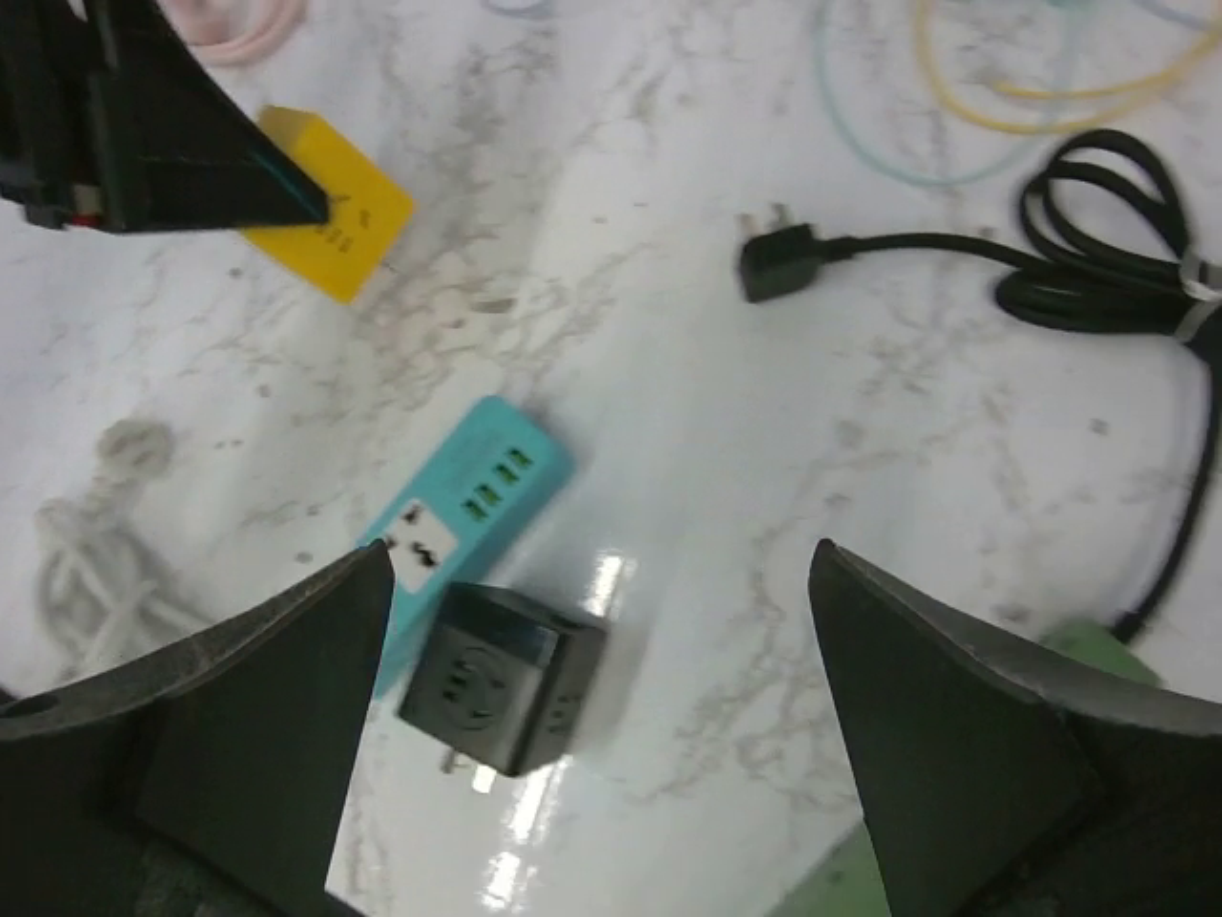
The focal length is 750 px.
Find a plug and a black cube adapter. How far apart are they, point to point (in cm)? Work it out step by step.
Plug: pixel (783, 258), depth ≈ 31.8 cm
Black cube adapter: pixel (499, 688), depth ≈ 28.8 cm
Gap across the image ≈ 21.0 cm
Depth gap = 31.8 - 28.8 = 3.0 cm
Distance = √(gap across the image² + depth gap²) = √(21.0² + 3.0²) = 21.2 cm
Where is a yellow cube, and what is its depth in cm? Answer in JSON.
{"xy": [333, 256], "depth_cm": 32.4}
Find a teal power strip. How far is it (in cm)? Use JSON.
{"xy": [493, 472], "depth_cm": 34.1}
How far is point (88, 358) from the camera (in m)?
0.479
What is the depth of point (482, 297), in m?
0.400
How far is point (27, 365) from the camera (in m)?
0.495
